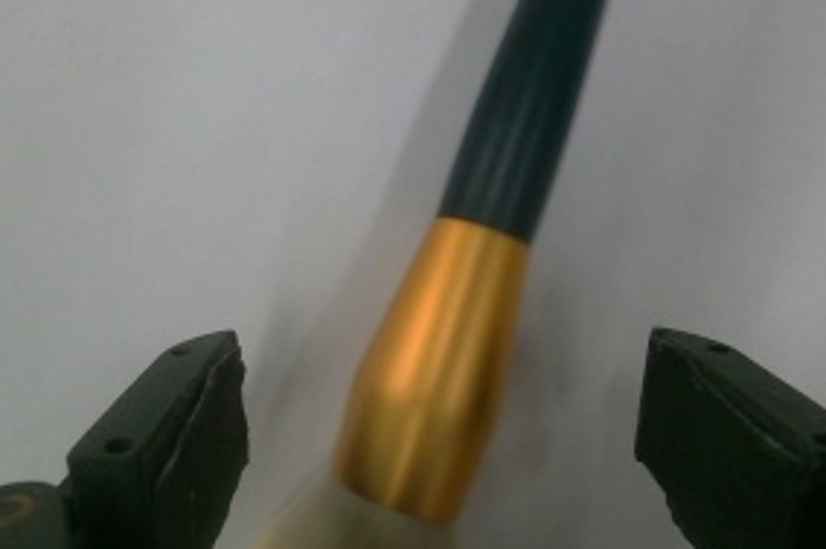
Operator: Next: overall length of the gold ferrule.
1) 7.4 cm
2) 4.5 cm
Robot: 2)
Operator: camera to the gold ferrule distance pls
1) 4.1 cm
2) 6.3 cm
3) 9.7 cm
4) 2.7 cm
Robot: 3)
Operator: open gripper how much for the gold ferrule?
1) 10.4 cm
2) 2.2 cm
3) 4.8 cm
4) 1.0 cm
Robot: 2)
